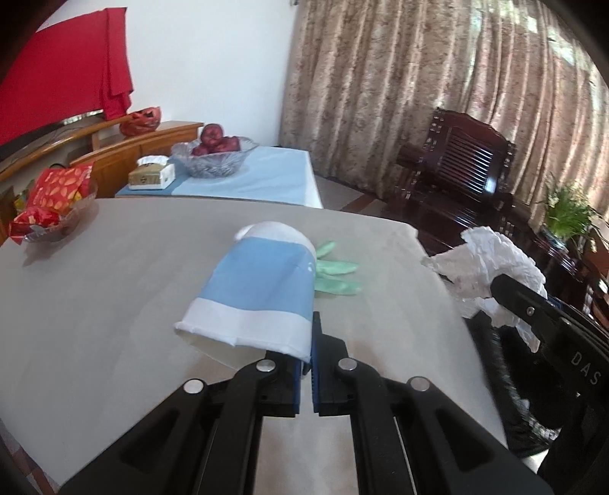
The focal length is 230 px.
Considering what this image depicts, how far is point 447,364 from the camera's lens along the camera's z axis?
0.250m

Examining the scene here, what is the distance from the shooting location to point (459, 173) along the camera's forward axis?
4.504 feet

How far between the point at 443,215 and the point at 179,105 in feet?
6.461

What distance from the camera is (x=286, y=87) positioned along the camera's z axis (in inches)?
80.56

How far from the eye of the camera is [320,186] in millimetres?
2012

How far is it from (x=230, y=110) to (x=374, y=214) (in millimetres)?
1583

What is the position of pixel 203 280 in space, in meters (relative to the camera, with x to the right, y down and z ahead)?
(-0.148, 0.032, 0.314)

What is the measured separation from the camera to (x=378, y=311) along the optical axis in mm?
315

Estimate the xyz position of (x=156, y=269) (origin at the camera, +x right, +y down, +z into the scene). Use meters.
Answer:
(-0.234, 0.017, 0.314)

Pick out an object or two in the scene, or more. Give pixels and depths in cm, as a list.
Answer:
- paper cup [262,293]: 10.6 cm

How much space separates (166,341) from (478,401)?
1.330 feet

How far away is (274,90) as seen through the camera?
1.992 m

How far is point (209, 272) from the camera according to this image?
32.7 centimetres

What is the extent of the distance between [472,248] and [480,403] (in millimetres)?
237

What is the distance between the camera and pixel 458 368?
244 mm

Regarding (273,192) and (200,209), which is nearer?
(200,209)

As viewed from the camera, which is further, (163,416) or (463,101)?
(463,101)

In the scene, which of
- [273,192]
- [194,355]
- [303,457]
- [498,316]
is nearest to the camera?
[498,316]
